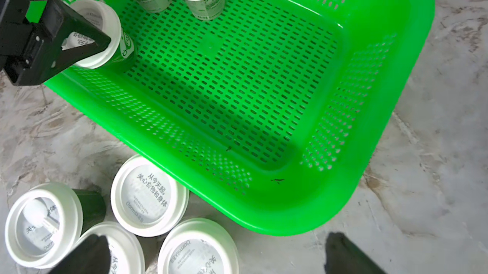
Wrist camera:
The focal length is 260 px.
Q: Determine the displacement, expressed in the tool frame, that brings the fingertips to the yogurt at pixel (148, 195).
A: left by 6.6 centimeters, then down by 9.6 centimeters, then forward by 11.7 centimeters
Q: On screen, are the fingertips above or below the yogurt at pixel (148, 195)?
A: below
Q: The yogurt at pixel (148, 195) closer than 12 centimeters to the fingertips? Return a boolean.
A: false
